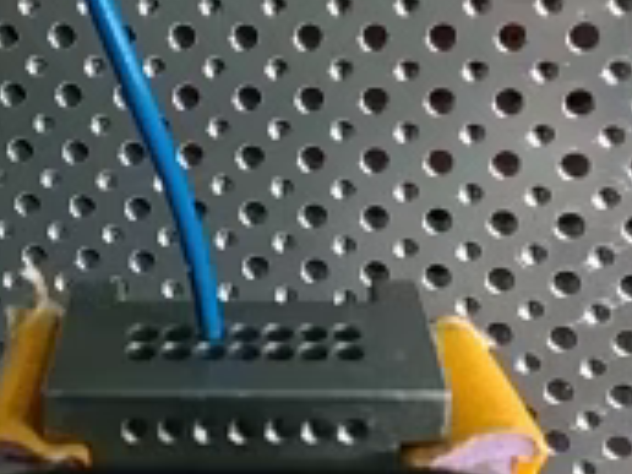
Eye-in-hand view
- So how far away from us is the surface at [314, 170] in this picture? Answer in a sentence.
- The surface at [314, 170] sits about 357 millimetres away.
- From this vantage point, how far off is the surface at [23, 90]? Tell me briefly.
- Estimated at 364 millimetres.
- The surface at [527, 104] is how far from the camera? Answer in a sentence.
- The camera is 338 millimetres from the surface at [527, 104].
